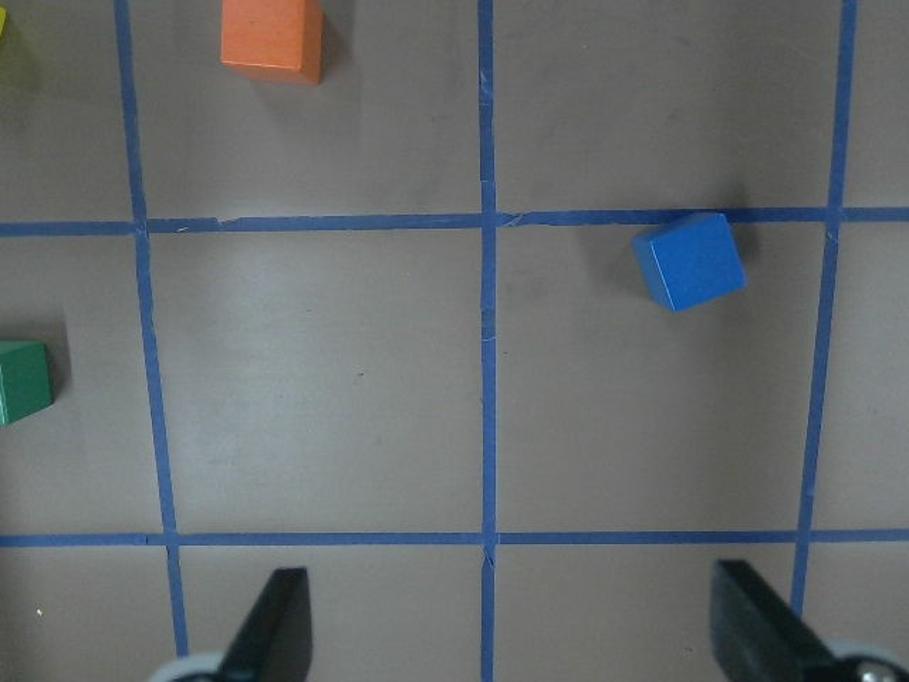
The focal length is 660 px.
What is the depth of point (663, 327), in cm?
46.6
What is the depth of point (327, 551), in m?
0.503
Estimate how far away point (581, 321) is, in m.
0.466
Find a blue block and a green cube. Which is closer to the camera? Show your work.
Blue block: pixel (689, 262), depth ≈ 40.6 cm
Green cube: pixel (23, 358), depth ≈ 45.6 cm
Compare the depths: 40.6 < 45.6
Answer: blue block
